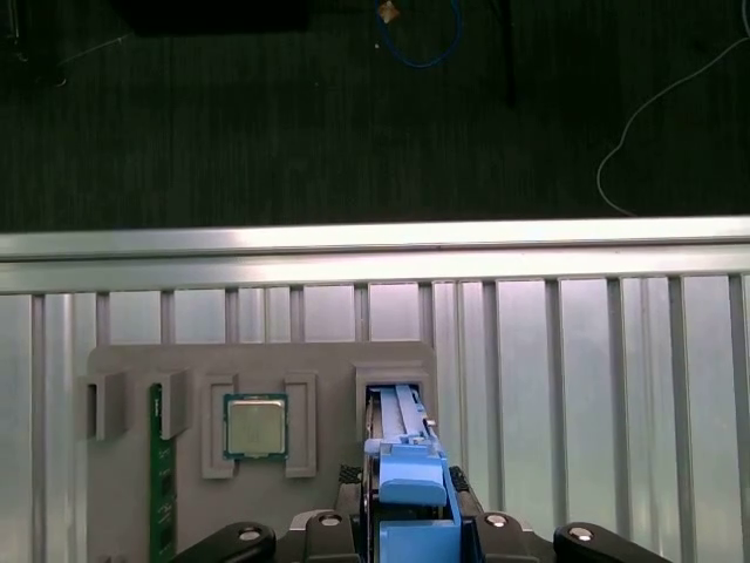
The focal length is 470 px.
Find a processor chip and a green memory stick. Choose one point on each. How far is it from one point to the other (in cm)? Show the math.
Processor chip: pixel (256, 426), depth: about 26.1 cm
Green memory stick: pixel (162, 481), depth: about 25.6 cm
Offset in the image plane: about 5.9 cm
Depth offset = 26.1 - 25.6 = 0.5 cm
Distance = sqrt(offset in the image plane^2 + depth offset^2) = sqrt(5.9^2 + 0.5^2) = 5.9 cm
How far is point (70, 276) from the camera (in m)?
0.28
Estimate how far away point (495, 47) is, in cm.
113.0
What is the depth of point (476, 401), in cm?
28.6
